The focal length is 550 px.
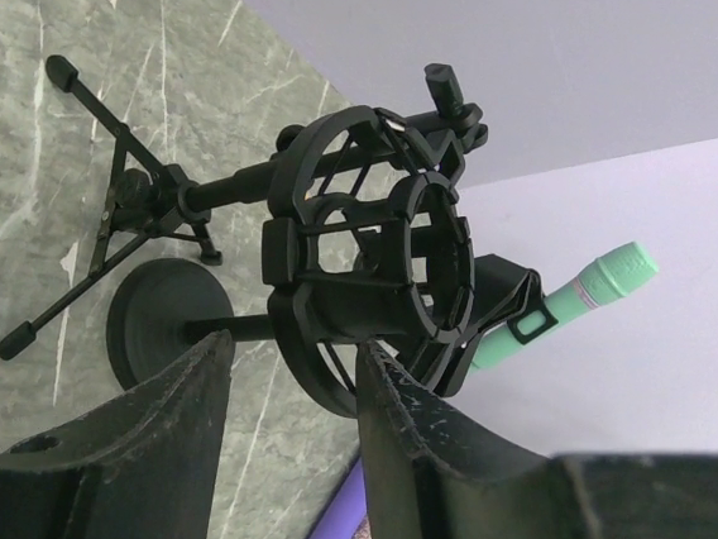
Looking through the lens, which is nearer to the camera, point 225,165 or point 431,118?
point 431,118

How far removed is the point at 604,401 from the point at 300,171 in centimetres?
72.5

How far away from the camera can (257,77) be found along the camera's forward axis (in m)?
0.513

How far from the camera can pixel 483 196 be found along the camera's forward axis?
903 mm

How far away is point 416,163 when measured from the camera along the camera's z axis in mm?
183

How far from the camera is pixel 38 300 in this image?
11.87 inches

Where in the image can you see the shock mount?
(368, 271)

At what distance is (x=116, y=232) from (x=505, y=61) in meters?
0.461

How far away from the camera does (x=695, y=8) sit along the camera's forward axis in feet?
1.795

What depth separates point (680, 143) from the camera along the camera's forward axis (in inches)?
30.91

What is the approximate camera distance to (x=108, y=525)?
0.059 m

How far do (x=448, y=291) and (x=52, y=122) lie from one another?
0.906ft

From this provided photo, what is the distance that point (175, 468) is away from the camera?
0.087 m

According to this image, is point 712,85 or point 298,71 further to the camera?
point 712,85

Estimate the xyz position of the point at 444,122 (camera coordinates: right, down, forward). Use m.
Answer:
(0.033, -0.058, 0.219)

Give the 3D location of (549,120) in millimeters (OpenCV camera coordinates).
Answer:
(245, -192, 732)

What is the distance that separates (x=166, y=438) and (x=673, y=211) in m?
0.828

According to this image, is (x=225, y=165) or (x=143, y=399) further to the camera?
(x=225, y=165)
